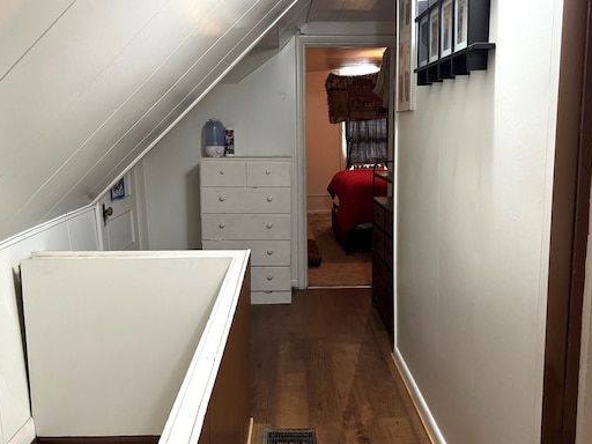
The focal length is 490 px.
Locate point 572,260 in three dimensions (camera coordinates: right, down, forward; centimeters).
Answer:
(58, 8, 103)

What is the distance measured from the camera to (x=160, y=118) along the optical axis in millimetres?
2180

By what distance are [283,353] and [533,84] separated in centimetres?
212

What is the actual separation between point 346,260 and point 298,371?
2.29 metres

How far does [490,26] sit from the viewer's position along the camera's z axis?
136 centimetres

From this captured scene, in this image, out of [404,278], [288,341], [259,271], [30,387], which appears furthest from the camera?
[259,271]

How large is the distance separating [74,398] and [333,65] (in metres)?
4.96

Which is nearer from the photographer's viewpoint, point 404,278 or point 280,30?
point 404,278

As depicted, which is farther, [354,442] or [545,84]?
[354,442]

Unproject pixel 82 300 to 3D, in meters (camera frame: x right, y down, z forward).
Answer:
(-0.77, 0.28, 1.80)

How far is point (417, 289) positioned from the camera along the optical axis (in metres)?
2.23

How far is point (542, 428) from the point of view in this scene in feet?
3.73

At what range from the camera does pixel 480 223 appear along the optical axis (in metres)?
1.48

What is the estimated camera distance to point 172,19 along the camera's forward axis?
111 cm

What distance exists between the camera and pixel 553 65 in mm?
1054

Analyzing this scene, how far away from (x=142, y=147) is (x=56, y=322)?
1.05 meters

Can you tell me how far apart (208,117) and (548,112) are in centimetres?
304

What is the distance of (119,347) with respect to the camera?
185 cm

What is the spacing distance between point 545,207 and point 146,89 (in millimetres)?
1137

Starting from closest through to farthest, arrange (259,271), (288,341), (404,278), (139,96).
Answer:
(139,96) < (404,278) < (288,341) < (259,271)

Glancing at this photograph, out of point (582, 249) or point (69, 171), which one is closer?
point (582, 249)

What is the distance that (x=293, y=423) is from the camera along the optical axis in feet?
7.17

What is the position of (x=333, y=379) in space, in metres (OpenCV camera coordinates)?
(0.19, 0.81, 2.55)
